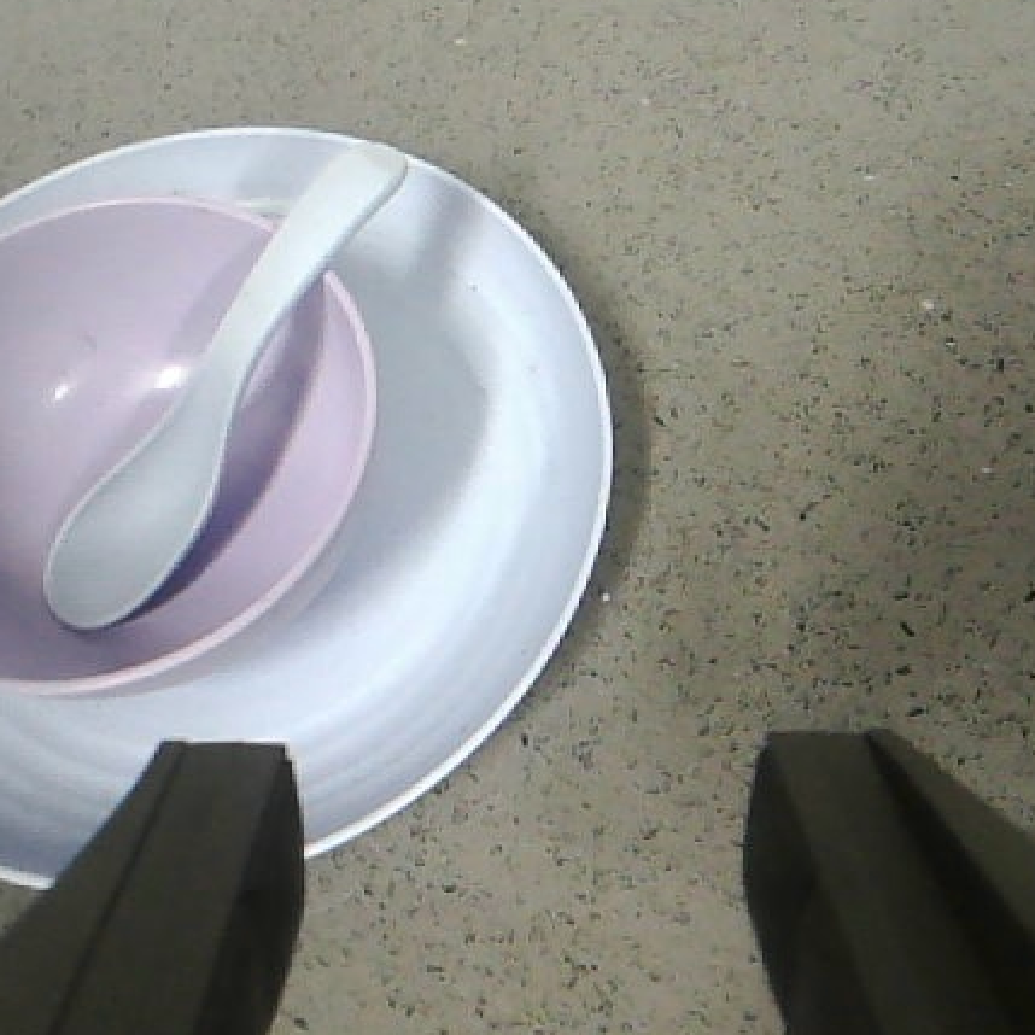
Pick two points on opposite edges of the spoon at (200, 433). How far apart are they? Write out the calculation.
Physical span ~ 15.0 cm
Edge pixels: (64, 620), (403, 156)
Apparent span = sqrt((403 - 64)**2 + (620 - 156)**2) = 575 px
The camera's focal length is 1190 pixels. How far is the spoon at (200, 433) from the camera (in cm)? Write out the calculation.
Depth = focal length * physical span / apparent span = 1190 * 15.0 / 575 = 31.0 cm
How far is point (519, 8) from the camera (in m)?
0.426
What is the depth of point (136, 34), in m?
0.436
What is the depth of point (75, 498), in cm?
33.7
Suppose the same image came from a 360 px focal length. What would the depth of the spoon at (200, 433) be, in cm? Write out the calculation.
Depth = focal length * physical span / apparent span = 360 * 15.0 / 575 = 9.4 cm
